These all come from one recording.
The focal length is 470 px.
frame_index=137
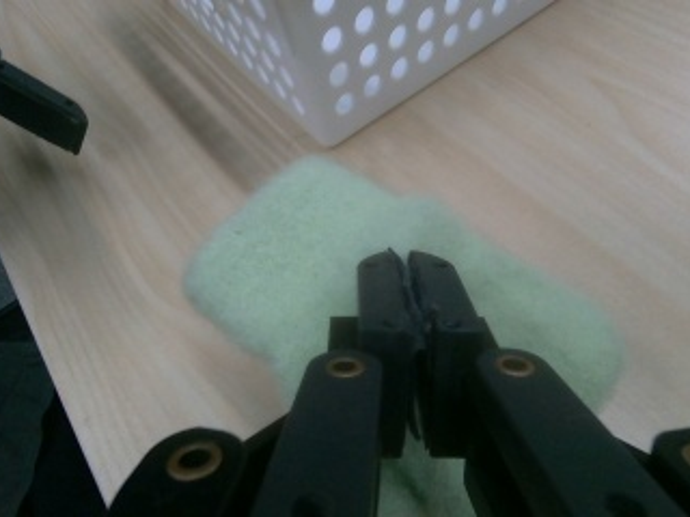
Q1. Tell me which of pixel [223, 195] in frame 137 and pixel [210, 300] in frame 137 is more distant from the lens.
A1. pixel [223, 195] in frame 137

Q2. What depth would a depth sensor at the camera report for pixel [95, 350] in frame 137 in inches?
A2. roughly 7.4 inches

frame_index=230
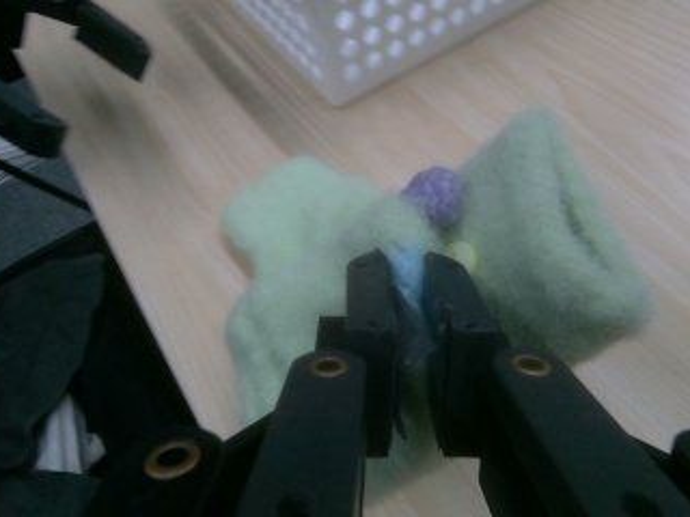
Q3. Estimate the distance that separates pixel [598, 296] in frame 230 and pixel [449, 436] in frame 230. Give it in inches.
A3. roughly 1.5 inches

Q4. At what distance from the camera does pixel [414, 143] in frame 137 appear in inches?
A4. roughly 8.3 inches

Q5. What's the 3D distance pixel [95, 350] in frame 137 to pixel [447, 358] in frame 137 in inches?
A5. roughly 6.4 inches

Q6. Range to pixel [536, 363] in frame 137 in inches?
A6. roughly 2.8 inches

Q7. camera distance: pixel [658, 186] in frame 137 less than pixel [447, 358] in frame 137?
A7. no

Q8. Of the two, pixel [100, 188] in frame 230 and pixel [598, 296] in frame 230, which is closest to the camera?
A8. pixel [598, 296] in frame 230

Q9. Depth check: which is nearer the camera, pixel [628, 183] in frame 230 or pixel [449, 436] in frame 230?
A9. pixel [449, 436] in frame 230

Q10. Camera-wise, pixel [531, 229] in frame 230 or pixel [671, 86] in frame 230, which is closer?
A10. pixel [531, 229] in frame 230

